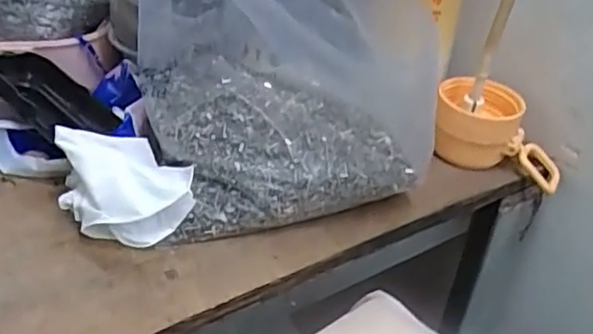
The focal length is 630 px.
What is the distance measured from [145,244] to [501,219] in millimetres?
273

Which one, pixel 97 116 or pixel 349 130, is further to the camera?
pixel 97 116

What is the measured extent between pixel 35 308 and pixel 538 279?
0.391m

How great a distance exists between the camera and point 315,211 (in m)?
0.402

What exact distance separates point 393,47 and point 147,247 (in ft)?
0.731

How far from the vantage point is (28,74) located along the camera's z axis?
0.480 m

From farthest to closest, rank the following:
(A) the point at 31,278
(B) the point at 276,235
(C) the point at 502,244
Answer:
(C) the point at 502,244 > (B) the point at 276,235 > (A) the point at 31,278

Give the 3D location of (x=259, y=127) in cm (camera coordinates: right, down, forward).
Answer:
(-2.4, -2.5, 40.2)

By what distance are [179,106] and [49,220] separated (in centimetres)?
11.2

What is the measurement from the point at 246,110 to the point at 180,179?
6.3 centimetres

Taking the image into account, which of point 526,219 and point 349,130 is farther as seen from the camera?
point 526,219

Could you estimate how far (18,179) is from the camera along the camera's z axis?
43.7 cm

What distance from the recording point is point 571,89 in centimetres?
47.6

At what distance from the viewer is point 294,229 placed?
408mm

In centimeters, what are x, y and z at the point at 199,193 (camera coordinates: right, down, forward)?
(-6.2, 1.7, 40.1)

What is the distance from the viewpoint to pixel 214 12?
418mm

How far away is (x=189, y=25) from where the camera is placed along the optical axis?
42.3cm

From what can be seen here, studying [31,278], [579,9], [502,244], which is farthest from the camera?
[502,244]

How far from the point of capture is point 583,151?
1.565 ft

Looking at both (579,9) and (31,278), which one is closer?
(31,278)

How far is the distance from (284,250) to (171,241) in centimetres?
7.0

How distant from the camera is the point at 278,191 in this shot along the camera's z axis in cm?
38.8

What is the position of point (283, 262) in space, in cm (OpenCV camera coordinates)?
(-0.8, 5.8, 38.3)
